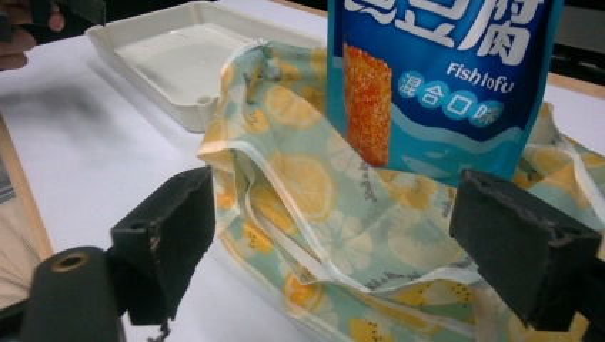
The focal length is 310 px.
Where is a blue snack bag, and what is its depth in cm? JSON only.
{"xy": [440, 61], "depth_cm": 17.1}
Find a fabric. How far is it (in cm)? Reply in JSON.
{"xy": [333, 228], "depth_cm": 18.2}
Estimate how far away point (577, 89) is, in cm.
40.0
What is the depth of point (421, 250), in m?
0.175
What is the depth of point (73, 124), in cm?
34.6
